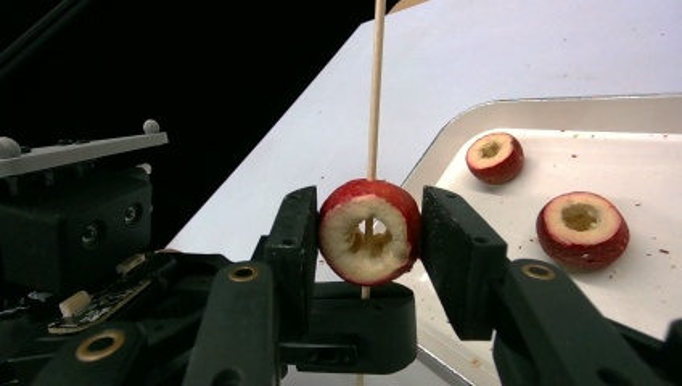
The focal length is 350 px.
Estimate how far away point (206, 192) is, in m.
1.149
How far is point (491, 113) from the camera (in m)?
0.223
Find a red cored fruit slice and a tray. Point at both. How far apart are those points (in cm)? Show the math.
Red cored fruit slice: pixel (372, 258), depth ≈ 8.3 cm
Tray: pixel (602, 140), depth ≈ 17.4 cm
Gap across the image ≈ 13.1 cm
Depth gap = 17.4 - 8.3 = 9.1 cm
Distance = √(gap across the image² + depth gap²) = √(13.1² + 9.1²) = 16.0 cm
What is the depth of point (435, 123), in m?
0.277
